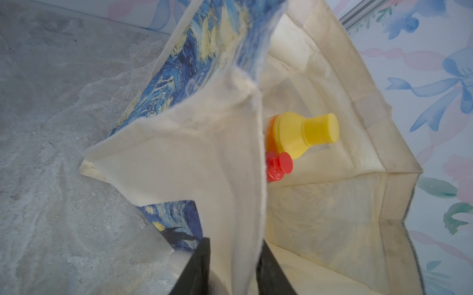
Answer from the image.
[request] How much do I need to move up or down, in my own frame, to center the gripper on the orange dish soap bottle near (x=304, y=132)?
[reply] up 1.1 inches
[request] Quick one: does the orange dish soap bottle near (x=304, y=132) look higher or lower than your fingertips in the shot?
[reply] higher
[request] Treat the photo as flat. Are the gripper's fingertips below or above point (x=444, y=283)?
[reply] above
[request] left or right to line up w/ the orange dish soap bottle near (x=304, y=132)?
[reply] right
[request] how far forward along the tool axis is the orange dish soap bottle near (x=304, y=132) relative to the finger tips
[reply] approximately 3.7 inches
